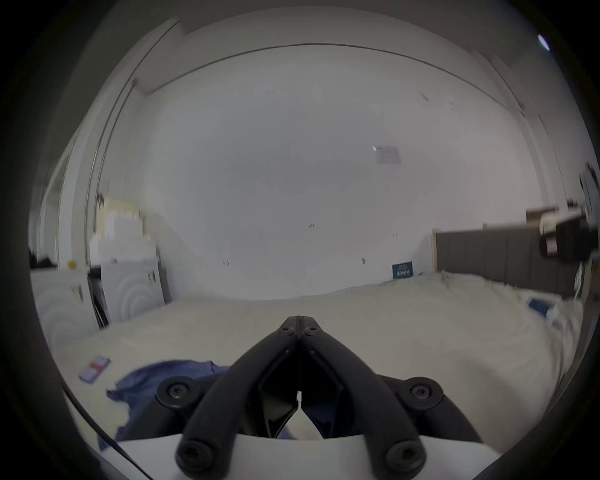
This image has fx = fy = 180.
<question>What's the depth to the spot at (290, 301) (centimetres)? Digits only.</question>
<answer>104.5</answer>
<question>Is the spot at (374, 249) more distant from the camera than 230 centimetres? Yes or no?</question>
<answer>No.</answer>
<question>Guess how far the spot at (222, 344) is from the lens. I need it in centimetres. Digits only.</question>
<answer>55.1</answer>
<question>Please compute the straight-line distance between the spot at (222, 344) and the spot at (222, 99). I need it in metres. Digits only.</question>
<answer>1.931</answer>
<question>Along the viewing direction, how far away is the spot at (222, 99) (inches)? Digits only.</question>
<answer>48.7</answer>
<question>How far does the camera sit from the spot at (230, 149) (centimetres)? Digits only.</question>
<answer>122.8</answer>
